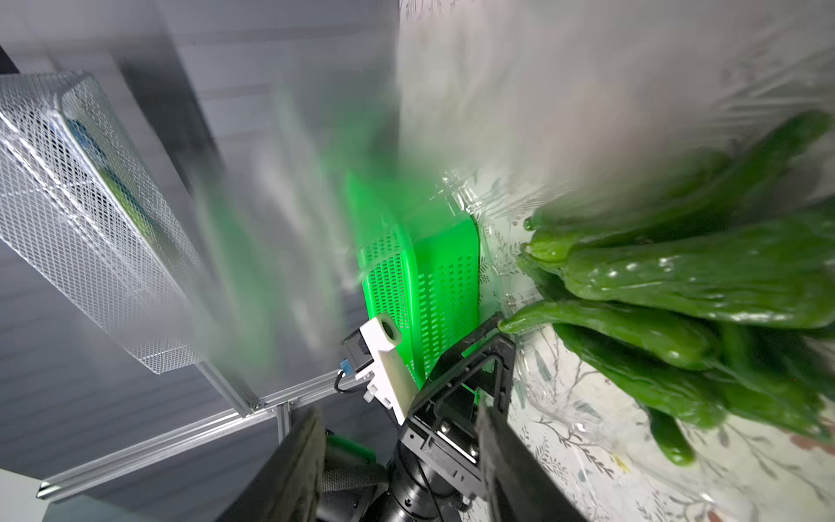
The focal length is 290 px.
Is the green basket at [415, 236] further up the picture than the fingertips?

yes

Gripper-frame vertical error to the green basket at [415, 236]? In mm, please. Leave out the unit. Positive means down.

23

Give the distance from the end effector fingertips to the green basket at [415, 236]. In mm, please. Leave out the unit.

200

